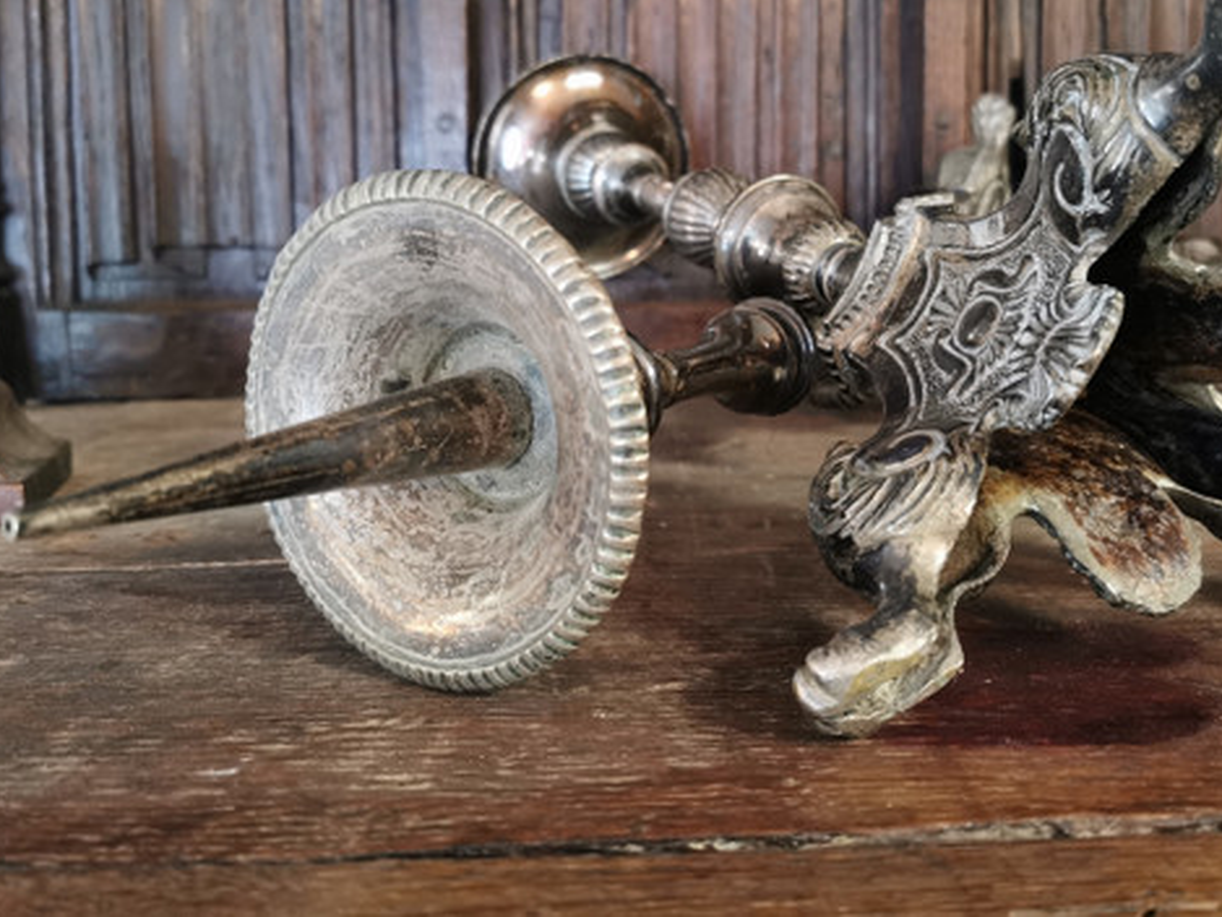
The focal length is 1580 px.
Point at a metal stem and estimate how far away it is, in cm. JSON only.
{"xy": [316, 454], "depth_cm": 28.6}
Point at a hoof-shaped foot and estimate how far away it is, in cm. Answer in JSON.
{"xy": [876, 670], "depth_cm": 27.6}
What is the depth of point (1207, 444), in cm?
35.0
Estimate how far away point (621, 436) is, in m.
0.279
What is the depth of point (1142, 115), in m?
0.310
